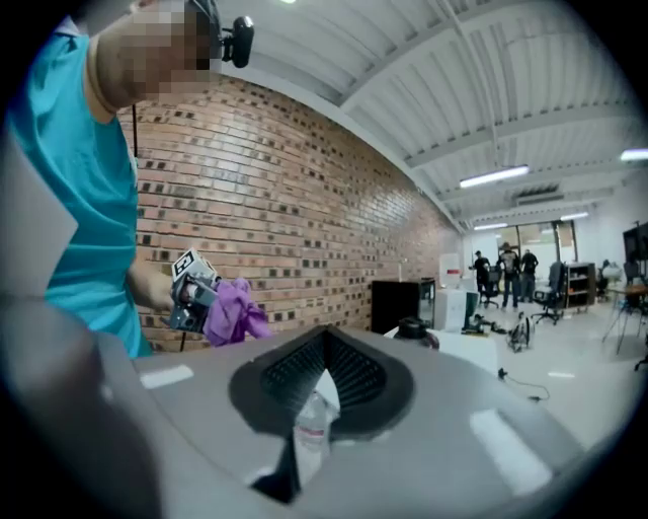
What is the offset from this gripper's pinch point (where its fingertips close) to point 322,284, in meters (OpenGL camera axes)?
(-0.019, -0.147, -0.859)

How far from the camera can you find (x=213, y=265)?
0.618 m

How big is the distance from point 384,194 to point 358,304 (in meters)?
1.128

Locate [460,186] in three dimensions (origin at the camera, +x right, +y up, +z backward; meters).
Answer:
(2.958, 1.486, -2.577)

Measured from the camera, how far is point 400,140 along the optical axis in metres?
1.789

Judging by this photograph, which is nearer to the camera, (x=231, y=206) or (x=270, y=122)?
(x=231, y=206)

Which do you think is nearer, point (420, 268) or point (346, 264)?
point (346, 264)

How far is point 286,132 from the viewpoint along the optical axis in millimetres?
862

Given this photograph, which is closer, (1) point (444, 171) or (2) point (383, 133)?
(2) point (383, 133)

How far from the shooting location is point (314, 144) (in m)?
0.996

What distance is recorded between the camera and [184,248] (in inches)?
21.43

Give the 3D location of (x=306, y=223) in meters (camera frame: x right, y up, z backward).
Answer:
(-0.125, 0.183, -0.925)

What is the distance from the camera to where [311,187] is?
0.962 m

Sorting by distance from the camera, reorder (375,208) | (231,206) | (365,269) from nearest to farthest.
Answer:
(231,206), (365,269), (375,208)

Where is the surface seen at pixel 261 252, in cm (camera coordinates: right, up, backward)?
(-33.7, 0.1, -75.8)

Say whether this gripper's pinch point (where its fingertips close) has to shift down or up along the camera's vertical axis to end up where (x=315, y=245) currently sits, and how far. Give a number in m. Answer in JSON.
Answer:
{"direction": "up", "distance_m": 0.099}

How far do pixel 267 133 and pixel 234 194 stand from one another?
47.9cm

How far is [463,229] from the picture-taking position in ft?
13.736

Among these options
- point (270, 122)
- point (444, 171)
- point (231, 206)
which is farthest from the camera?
point (444, 171)

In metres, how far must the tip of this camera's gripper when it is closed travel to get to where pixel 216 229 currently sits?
0.758

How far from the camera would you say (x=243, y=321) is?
0.679 feet

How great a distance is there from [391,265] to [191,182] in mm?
1648

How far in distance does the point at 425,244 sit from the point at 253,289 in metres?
2.359

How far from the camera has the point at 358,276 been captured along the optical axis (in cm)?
116.6

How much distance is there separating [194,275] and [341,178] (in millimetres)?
1153

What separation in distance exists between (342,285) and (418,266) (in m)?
1.400

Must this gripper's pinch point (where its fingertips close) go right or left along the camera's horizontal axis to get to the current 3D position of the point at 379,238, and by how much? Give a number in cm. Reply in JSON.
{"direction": "right", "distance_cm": 49.1}
